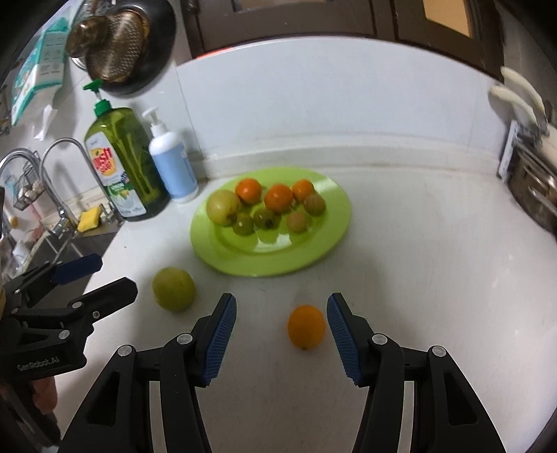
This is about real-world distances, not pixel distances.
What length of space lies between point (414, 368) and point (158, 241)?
354 mm

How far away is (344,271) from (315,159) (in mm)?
239

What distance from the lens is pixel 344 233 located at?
239 mm

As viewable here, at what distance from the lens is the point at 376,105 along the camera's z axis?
11.80 inches

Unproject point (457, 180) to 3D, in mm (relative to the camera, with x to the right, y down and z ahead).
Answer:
(362, -120, 318)

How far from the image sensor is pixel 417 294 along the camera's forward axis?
189 mm

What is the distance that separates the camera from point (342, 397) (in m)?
0.137

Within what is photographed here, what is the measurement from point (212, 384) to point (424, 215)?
13.31 inches

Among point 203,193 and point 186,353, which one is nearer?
point 186,353

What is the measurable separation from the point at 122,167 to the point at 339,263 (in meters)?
0.363

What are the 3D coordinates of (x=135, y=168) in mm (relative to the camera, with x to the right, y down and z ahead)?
(-248, -121, 290)

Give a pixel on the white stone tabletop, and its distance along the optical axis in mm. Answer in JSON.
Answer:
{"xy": [417, 278], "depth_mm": 201}

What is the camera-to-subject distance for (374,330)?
0.174 m

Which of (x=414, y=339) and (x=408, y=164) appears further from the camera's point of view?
(x=408, y=164)

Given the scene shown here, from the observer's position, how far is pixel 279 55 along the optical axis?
0.252 metres

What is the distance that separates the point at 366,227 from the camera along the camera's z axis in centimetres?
26.5

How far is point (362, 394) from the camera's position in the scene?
135 millimetres

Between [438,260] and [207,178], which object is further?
[207,178]

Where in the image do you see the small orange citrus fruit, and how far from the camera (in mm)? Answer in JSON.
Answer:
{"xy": [306, 327], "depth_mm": 163}
